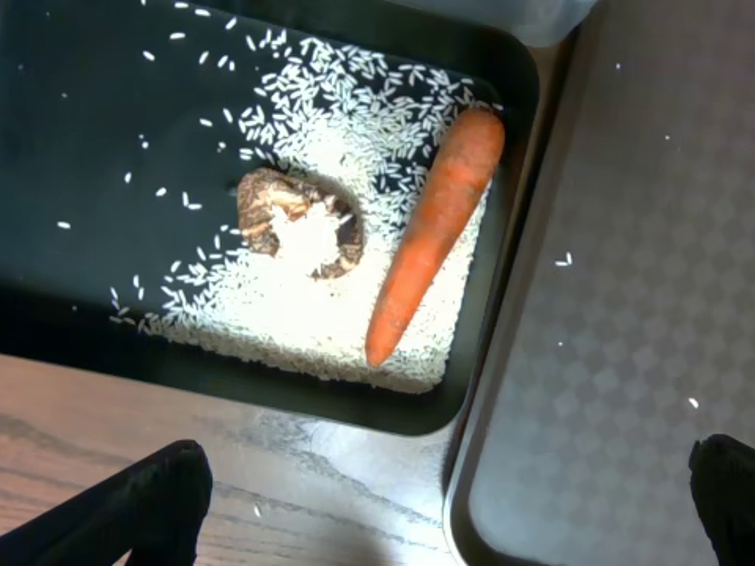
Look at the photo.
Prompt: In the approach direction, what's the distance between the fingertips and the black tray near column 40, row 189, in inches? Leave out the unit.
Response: 6.8

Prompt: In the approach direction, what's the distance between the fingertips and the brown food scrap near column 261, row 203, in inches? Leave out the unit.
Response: 6.1

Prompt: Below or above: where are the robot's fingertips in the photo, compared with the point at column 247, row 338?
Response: below

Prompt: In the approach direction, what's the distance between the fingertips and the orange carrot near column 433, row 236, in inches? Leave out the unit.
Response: 6.1

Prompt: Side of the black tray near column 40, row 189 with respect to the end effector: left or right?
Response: left

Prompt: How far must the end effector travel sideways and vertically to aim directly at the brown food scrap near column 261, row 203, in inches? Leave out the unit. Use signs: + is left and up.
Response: 3.4, 0.1

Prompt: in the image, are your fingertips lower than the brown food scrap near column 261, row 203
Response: yes

